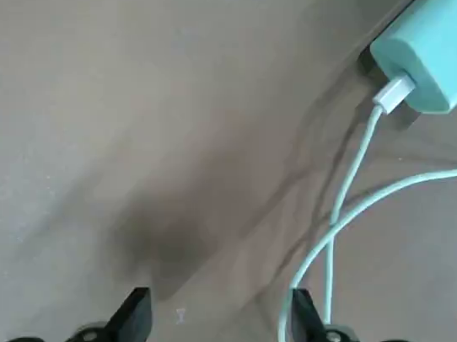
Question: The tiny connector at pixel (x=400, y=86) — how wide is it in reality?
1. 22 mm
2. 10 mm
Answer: 2

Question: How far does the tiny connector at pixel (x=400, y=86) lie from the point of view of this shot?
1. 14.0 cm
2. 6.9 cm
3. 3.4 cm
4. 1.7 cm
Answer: 1

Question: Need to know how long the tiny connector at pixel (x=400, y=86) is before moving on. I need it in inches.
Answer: 0.7 in.

